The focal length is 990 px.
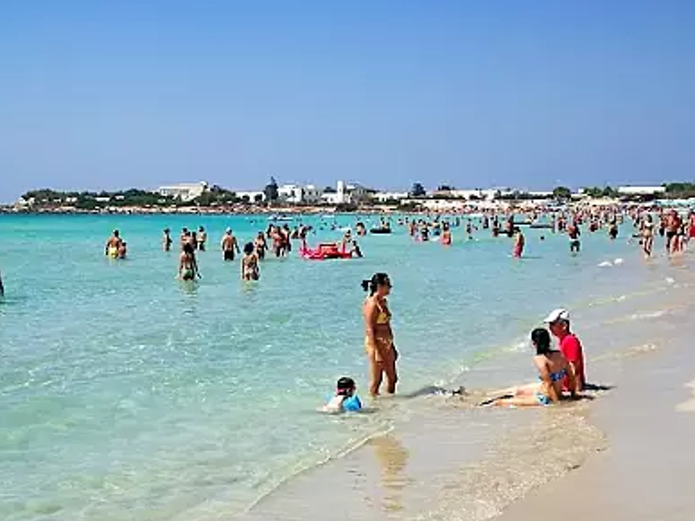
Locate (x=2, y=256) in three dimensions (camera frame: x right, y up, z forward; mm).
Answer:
(-16950, 212, 47938)

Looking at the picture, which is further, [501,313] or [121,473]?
[501,313]

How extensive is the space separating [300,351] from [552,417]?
541 cm

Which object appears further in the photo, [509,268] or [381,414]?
[509,268]

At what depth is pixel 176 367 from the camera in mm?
12688

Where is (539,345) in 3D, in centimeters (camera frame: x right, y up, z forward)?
(196, -88, 1010)

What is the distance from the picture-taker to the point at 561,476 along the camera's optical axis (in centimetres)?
712

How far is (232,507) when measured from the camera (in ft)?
21.7

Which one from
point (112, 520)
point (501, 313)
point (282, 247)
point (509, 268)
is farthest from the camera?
point (282, 247)

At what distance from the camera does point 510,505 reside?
6.44m

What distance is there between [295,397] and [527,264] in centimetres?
2729

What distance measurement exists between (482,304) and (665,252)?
78.9ft

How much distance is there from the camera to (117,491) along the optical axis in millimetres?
7055

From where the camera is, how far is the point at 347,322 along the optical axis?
17694 mm

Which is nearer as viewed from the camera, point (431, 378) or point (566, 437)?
point (566, 437)

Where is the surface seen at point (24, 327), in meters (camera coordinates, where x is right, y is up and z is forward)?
(-5.68, -1.19, 17.09)

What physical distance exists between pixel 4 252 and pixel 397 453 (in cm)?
4771

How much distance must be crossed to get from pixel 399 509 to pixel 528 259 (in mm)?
34858

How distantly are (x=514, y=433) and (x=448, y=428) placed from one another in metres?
0.62

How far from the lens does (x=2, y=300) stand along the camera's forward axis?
22089mm

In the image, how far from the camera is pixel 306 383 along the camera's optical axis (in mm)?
11383

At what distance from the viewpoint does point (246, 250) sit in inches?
1179

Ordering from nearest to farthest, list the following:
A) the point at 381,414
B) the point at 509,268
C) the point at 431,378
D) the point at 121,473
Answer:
1. the point at 121,473
2. the point at 381,414
3. the point at 431,378
4. the point at 509,268
